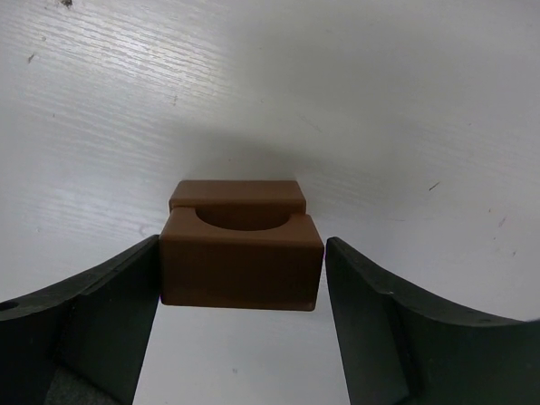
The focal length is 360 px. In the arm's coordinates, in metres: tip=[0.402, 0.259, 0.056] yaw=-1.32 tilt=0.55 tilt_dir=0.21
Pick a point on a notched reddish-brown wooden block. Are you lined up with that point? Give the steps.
Notched reddish-brown wooden block: pixel (241, 244)
Where the gripper would land: (244, 244)
Gap right in the picture: about -0.001 m
Gap up in the picture: about 0.009 m
Picture right, in the arm's axes = (cos(yaw), sin(yaw)) = (cos(-1.32), sin(-1.32)) = (0.248, -0.969)
Picture up, in the arm's axes = (-sin(yaw), cos(yaw)) = (0.969, 0.248)
Move = gap right * picture right + gap up * picture up = -0.001 * (0.248, -0.969) + 0.009 * (0.969, 0.248) = (0.008, 0.003) m
Goal = tip + move = (0.402, 0.259) + (0.008, 0.003) = (0.410, 0.262) m
Distance to move = sqrt(0.008^2 + 0.003^2) = 0.009 m
Lined up (within 0.02 m)? 0.009 < 0.02, so yes
